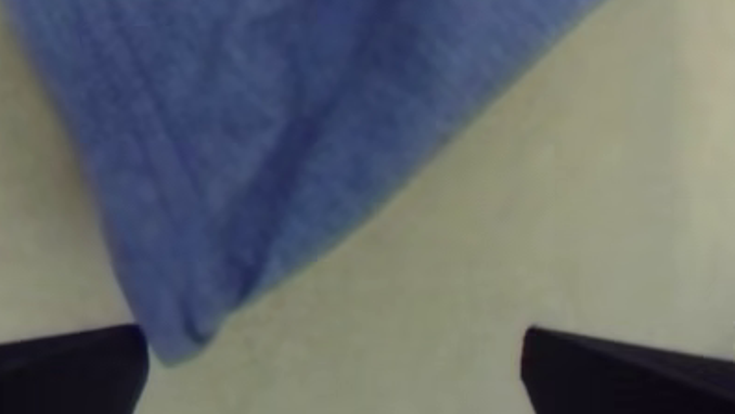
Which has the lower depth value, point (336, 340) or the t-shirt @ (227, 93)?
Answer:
The t-shirt @ (227, 93)
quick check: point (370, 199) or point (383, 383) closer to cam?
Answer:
Point (370, 199)
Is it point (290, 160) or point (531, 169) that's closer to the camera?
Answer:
Point (290, 160)
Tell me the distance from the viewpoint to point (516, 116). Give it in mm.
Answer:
~191 millimeters
